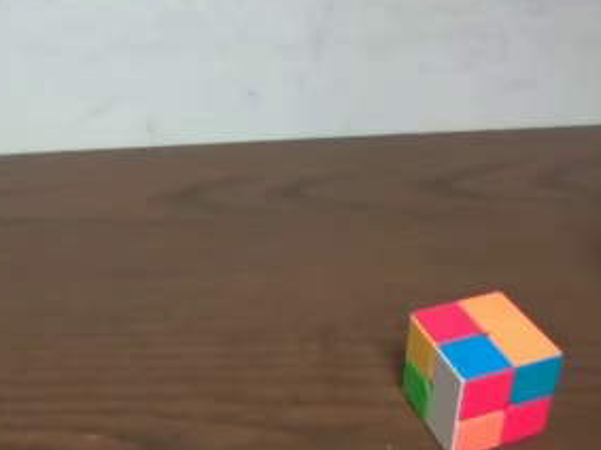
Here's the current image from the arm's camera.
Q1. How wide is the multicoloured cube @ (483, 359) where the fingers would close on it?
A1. 7.3cm

